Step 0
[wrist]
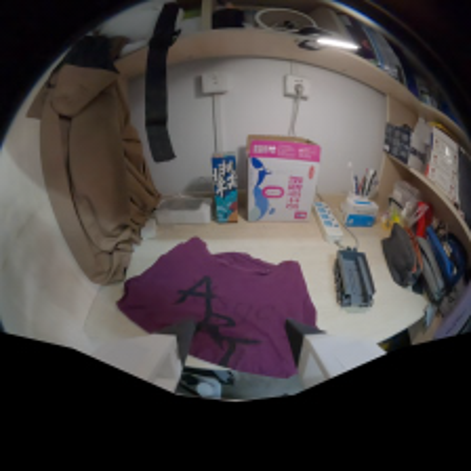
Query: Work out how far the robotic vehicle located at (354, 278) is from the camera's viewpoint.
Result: 40.7 cm
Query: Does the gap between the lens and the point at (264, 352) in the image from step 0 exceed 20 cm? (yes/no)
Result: yes
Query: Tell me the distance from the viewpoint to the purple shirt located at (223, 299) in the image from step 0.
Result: 39.3 cm
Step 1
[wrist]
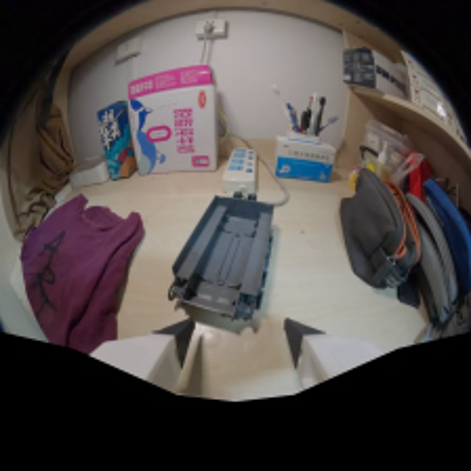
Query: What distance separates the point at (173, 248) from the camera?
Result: 25.8 cm
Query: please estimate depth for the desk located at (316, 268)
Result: 23.6 cm
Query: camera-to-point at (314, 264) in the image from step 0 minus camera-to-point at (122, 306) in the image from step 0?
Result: 11.8 cm
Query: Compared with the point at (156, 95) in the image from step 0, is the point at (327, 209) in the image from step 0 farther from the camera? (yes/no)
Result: yes
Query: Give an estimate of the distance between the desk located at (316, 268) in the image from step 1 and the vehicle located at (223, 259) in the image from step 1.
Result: 12.8 cm
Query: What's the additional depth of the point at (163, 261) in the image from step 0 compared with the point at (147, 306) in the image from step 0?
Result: 9.0 cm
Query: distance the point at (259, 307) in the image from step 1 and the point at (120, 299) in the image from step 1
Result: 17.4 cm
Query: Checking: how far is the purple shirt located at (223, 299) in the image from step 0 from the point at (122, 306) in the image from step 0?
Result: 24.7 cm
